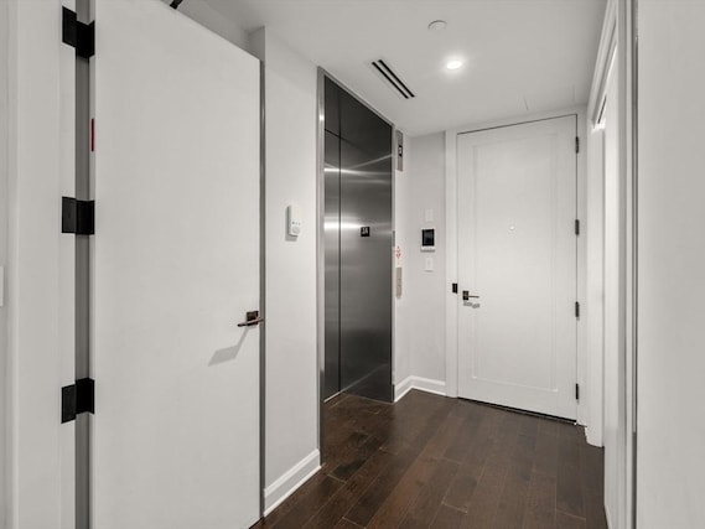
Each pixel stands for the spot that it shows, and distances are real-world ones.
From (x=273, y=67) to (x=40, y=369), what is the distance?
68.9 inches

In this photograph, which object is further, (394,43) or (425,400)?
(425,400)

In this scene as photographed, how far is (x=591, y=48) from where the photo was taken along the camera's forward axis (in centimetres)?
223

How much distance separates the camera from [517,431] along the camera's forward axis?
9.66 feet

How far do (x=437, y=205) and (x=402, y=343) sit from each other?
4.62 ft

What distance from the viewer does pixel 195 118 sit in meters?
1.55

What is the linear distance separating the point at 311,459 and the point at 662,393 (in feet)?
6.54

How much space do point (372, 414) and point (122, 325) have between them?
8.00 ft

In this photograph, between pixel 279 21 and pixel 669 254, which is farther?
pixel 279 21

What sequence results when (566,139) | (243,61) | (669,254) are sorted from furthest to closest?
(566,139) > (243,61) > (669,254)

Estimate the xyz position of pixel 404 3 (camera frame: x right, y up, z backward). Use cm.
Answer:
(25, 126, -181)

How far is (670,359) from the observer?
73 centimetres

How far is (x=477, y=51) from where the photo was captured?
226cm

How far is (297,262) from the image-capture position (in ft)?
7.24

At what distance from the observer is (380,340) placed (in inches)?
140

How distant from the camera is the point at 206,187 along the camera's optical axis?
63.0 inches

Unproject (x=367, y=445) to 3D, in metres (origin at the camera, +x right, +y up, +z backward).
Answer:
(0.10, -1.30, -2.69)

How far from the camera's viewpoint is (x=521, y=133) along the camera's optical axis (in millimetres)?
3320

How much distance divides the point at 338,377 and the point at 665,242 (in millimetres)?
3210

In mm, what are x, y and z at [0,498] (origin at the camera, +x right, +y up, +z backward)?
(-1039, -691, -1059)

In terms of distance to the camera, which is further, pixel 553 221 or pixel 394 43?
pixel 553 221

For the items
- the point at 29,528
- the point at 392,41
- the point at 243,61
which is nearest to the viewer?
the point at 29,528

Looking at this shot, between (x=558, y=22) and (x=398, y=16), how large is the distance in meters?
0.84
